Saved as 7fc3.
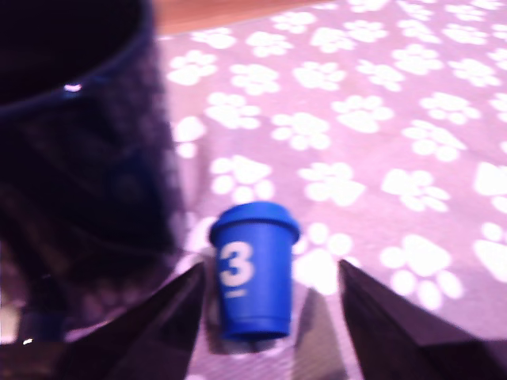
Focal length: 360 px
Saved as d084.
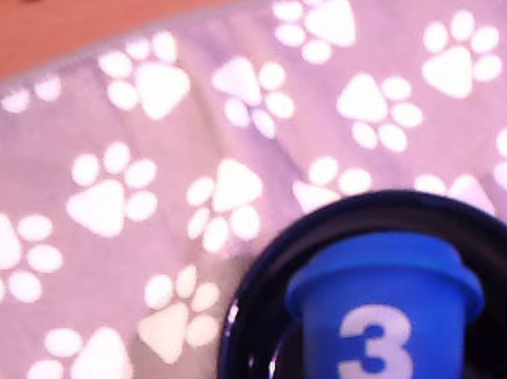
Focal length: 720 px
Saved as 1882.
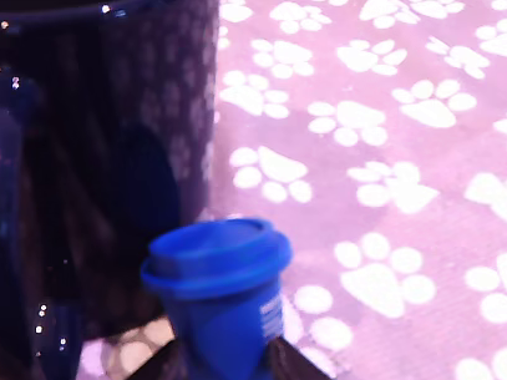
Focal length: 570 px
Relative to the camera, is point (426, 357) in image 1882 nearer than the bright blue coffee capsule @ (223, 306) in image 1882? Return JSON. {"result": false}
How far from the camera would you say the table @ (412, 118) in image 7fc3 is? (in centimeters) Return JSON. {"result_cm": 21.5}
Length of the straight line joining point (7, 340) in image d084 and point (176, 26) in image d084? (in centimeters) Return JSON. {"result_cm": 12.5}
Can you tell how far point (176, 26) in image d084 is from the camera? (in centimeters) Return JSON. {"result_cm": 27.6}
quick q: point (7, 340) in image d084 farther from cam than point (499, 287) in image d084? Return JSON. {"result": true}
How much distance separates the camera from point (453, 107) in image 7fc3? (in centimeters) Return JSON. {"result_cm": 22.4}
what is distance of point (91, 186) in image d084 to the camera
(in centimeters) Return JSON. {"result_cm": 26.1}
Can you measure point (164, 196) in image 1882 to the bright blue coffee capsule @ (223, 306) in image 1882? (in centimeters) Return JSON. {"result_cm": 3.2}
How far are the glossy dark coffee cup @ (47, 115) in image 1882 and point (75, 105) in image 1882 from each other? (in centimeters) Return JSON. {"result_cm": 0.6}
